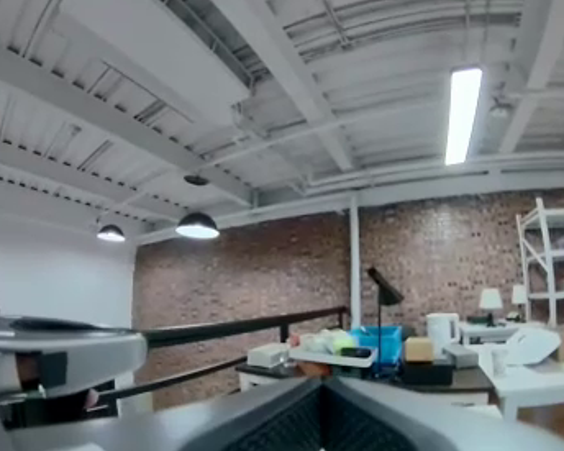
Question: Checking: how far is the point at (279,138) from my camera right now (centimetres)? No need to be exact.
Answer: 227 cm.

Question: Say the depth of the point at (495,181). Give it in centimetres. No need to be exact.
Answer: 238 cm.

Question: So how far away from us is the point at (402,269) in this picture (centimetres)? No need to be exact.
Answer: 278 cm.

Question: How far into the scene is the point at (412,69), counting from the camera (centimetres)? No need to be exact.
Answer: 177 cm.

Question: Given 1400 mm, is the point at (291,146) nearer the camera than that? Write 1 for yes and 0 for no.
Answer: 0

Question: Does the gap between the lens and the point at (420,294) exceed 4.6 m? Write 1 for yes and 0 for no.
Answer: 0

